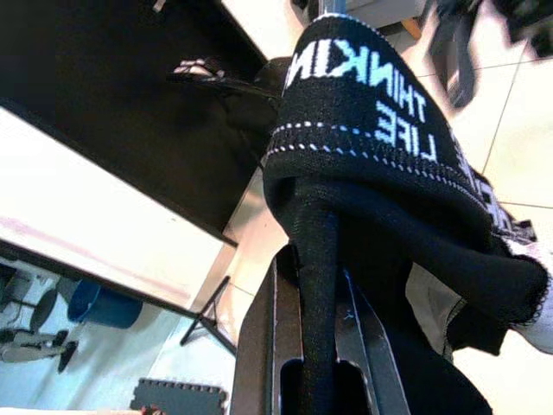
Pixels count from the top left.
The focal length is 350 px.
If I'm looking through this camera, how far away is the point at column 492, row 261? ~100 millimetres
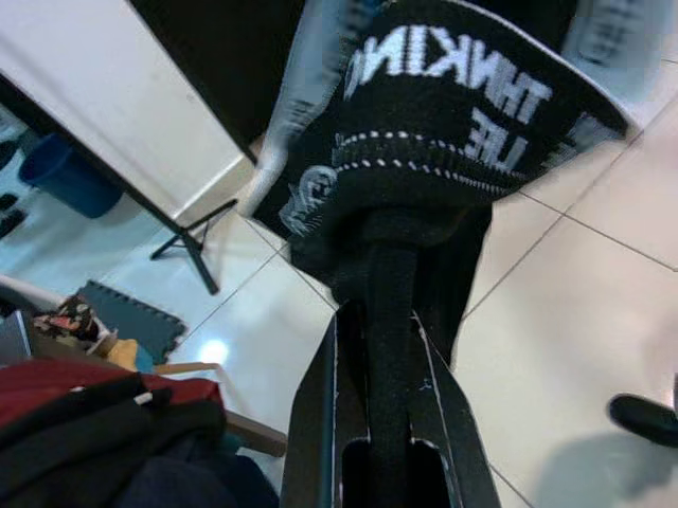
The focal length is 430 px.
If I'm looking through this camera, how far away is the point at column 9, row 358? ~465 millimetres
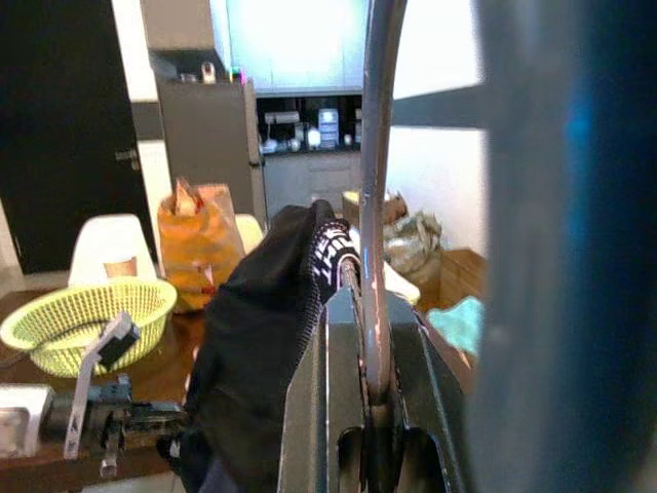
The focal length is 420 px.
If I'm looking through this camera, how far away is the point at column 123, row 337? ~396 millimetres
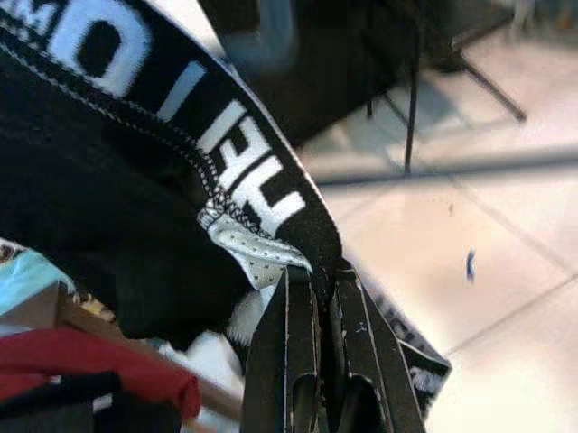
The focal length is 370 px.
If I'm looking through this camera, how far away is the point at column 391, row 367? ~67 millimetres
